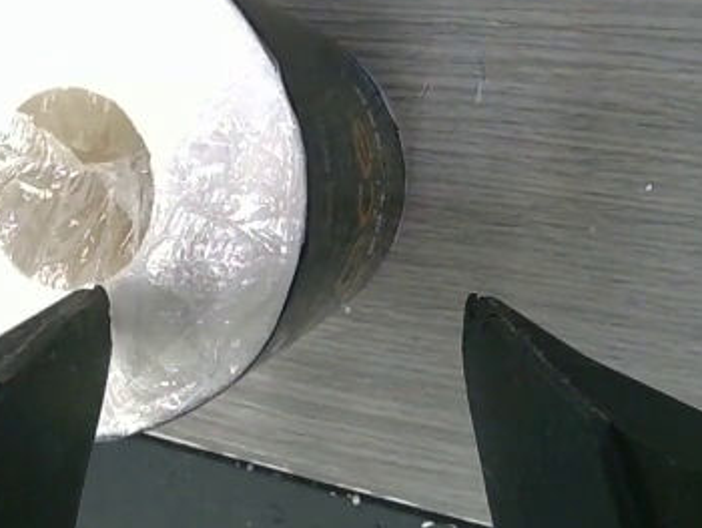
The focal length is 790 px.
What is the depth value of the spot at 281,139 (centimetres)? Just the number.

13.8

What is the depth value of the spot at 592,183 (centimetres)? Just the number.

22.2

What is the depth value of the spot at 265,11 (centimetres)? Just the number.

15.4

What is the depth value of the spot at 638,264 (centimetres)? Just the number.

22.2

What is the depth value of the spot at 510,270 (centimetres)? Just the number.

23.2

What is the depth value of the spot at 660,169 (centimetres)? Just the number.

21.7

